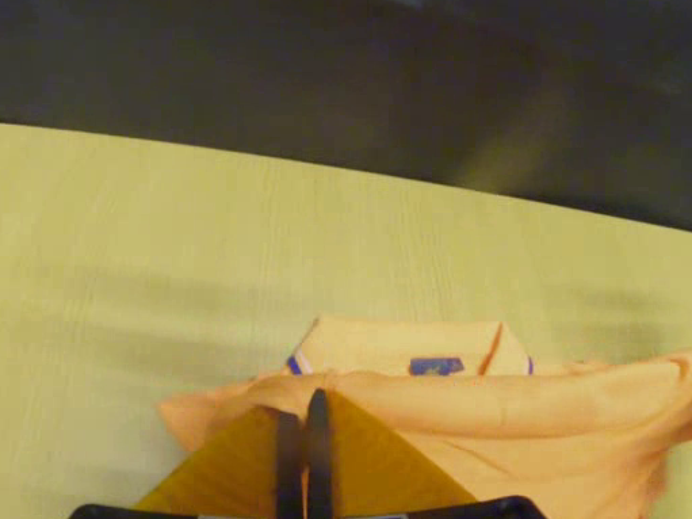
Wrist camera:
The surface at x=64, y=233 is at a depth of 319 millimeters.
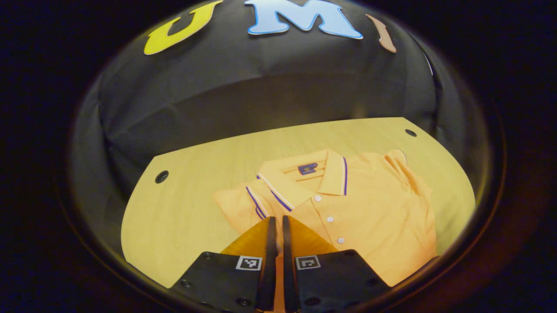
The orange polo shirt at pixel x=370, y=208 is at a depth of 192 millimeters.
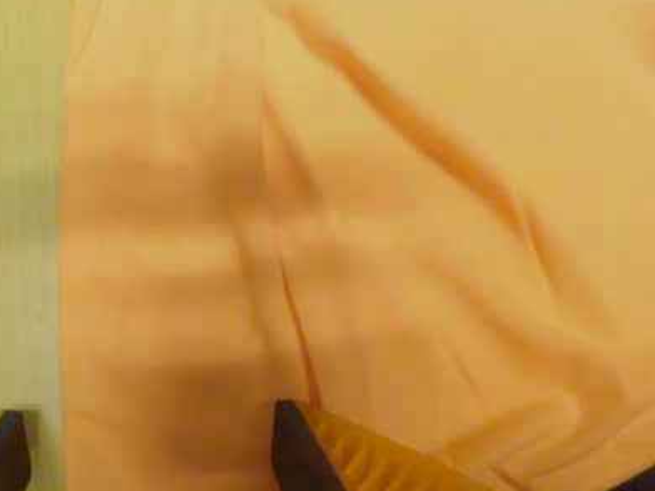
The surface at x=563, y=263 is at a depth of 196 millimeters.
